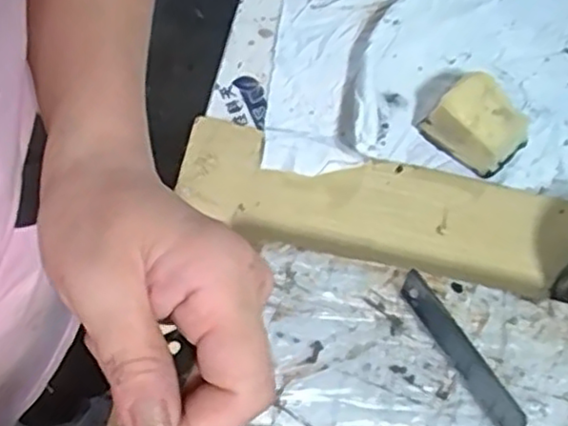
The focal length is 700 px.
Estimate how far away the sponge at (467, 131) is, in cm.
49.0
